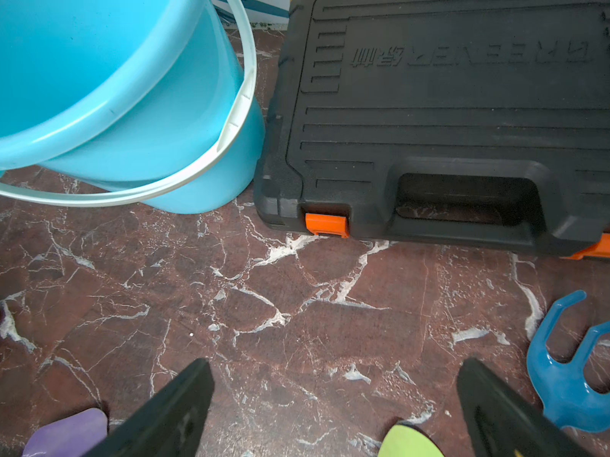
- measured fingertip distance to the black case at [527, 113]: 24 cm
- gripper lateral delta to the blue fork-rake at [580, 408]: Right 20 cm
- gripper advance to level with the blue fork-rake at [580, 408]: 7 cm
